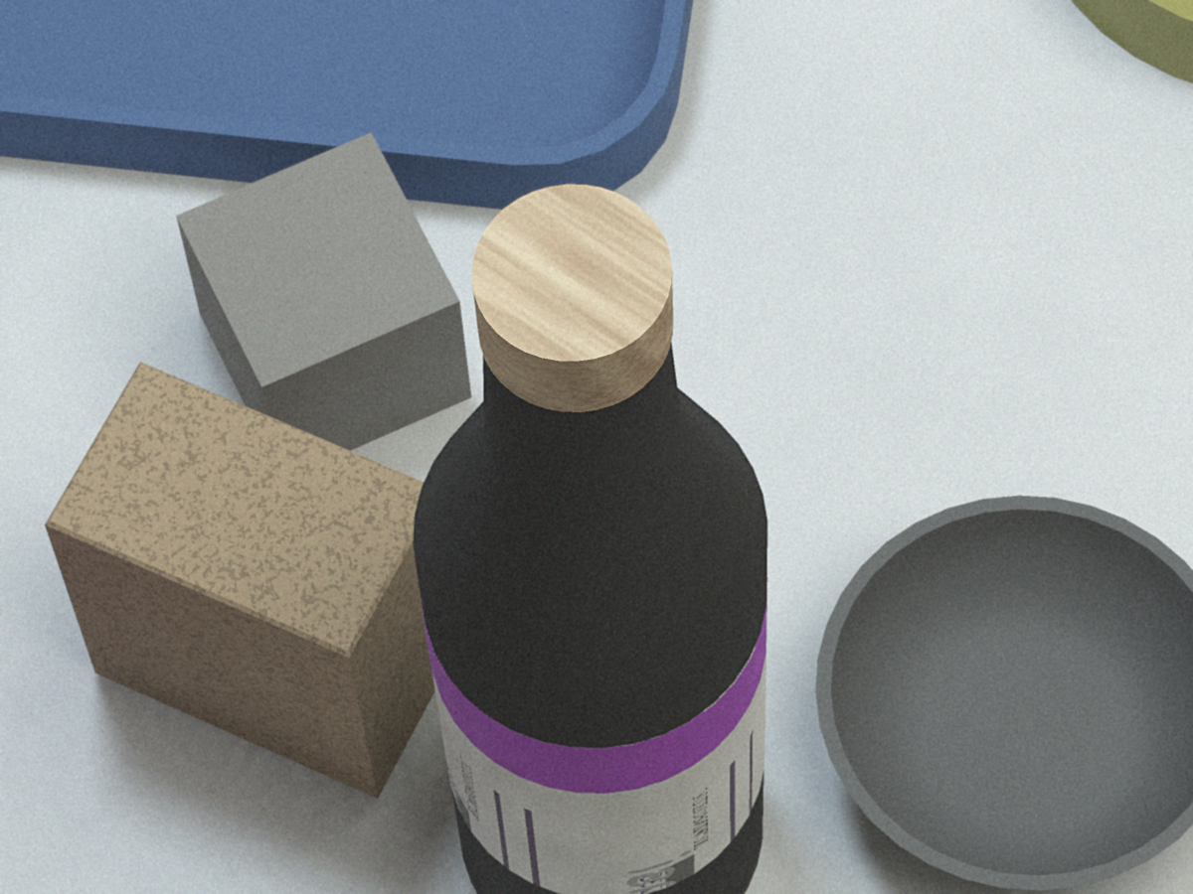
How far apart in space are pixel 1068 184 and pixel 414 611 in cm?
18.3

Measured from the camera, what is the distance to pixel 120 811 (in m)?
0.860

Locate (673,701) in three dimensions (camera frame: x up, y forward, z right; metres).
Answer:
(-0.043, 0.729, 0.013)

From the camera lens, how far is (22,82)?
3.051 ft

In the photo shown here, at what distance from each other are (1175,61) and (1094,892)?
0.186 m

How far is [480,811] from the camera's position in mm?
793

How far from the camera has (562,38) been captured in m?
0.931

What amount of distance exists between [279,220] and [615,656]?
187 mm

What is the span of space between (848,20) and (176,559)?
0.714 ft

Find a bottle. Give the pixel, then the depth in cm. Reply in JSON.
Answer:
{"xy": [594, 577], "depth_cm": 69.8}

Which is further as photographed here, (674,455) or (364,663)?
(364,663)

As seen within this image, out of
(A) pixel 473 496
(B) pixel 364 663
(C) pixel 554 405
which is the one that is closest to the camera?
(C) pixel 554 405

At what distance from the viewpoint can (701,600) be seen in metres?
0.713

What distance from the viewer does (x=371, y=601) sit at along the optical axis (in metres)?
0.798

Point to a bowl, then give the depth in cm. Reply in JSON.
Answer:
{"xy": [1016, 692], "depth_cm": 86.1}

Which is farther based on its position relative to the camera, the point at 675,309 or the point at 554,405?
the point at 675,309

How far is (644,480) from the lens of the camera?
685mm

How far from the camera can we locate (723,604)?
718 mm

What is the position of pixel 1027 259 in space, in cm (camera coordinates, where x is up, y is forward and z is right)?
(3.9, 90.8, 9.0)
